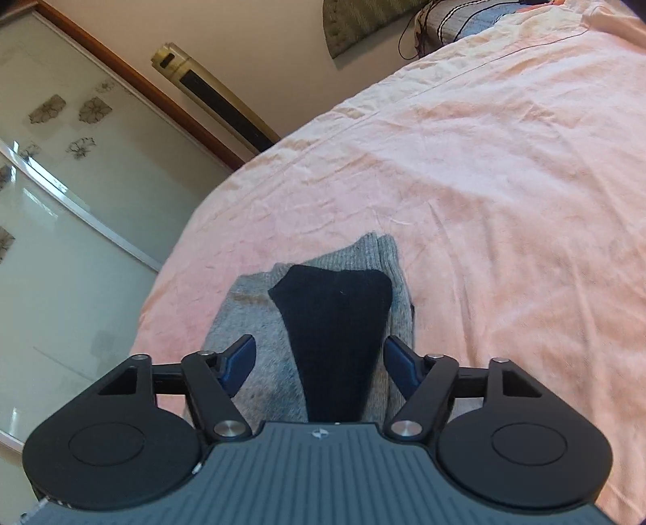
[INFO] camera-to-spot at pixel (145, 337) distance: 53.0 cm.
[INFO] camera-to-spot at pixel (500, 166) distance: 19.9 cm.
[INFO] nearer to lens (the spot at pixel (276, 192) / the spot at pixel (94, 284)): The spot at pixel (276, 192).
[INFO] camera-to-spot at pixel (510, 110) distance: 21.5 cm.
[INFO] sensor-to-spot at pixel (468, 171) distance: 22.0 cm.
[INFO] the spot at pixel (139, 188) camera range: 100.5 cm.
